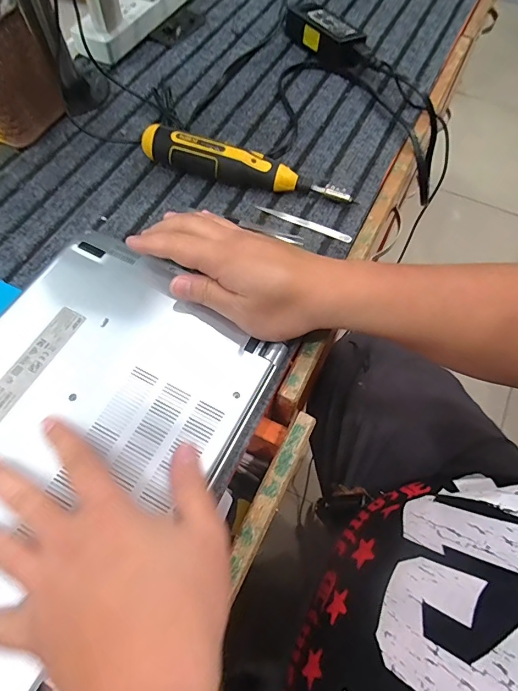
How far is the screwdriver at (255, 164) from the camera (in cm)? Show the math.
Edges: (140, 140), (354, 201)
Physical size across the view ~ 22.8 cm
Size in the image = sqrt((354 - 140)**2 + (201 - 140)**2) = 223 px
Focal length ~ 410 px
Depth = focal length * physical size / size in the image = 410 * 22.8 / 223 = 41.9 cm
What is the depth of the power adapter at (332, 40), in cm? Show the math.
Edges: (289, 8), (369, 58)
Physical size across the view ~ 12.1 cm
Size in the image = sqrt((369 - 289)**2 + (58 - 8)**2) = 94 px
Depth = focal length * physical size / size in the image = 410 * 12.1 / 94 = 52.8 cm
